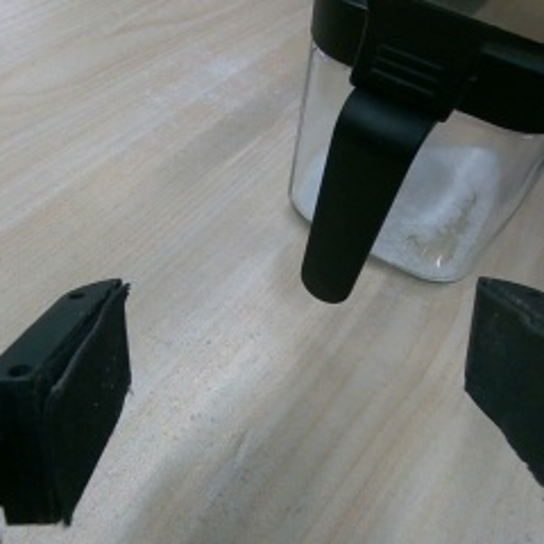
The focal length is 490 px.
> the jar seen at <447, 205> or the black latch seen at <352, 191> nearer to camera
The black latch
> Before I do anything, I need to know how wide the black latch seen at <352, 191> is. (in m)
Approx. 0.017 metres
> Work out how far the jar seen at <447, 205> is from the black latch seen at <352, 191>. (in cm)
Approx. 4.3 centimetres
